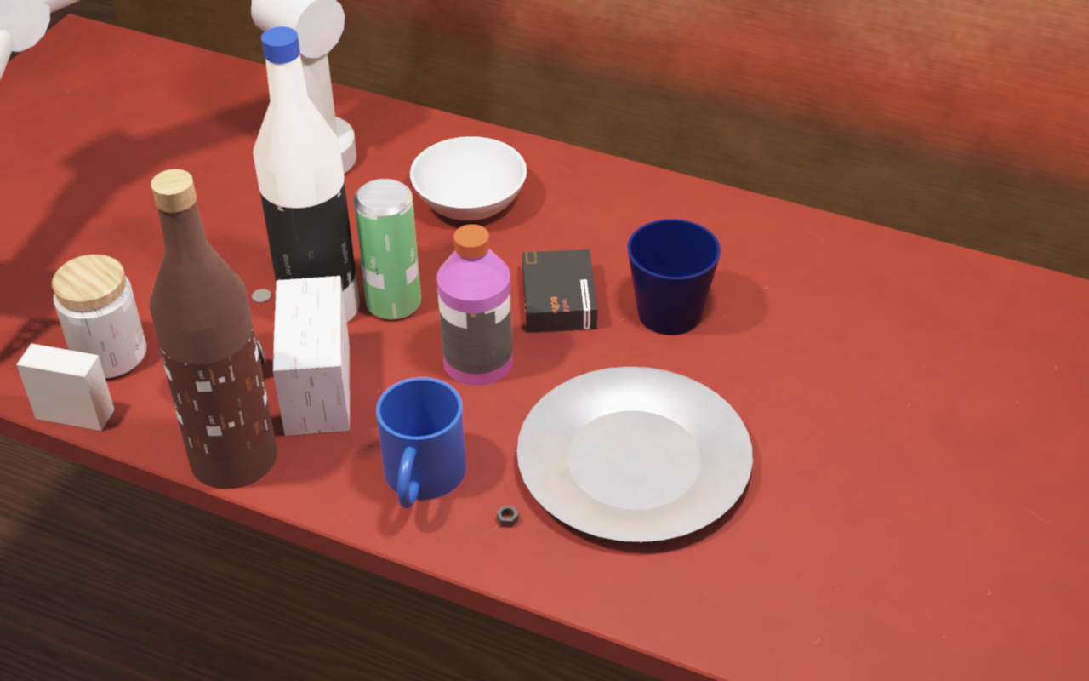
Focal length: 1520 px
Operator: The mug located at <425, 455> is how far from the nut located at <507, 512>?
A. 2 centimeters
B. 4 centimeters
C. 9 centimeters
D. 17 centimeters
Robot: C
Operator: Please report the distance between the lens and the mug located at <425, 455>.
A. 52 centimeters
B. 80 centimeters
C. 33 centimeters
D. 125 centimeters
Robot: D
Operator: In this photo, does the bottle located at <302, 178> lie less than 300 centimeters from the point the shot was taken from?
A. Yes
B. No
Robot: A
Operator: Estimate how far from the lens the nut located at <507, 512> is.
A. 127 centimeters
B. 214 centimeters
C. 76 centimeters
Robot: A
Operator: Quick one: depth of the box located at <559, 290>?
A. 144 centimeters
B. 56 centimeters
C. 90 centimeters
Robot: A
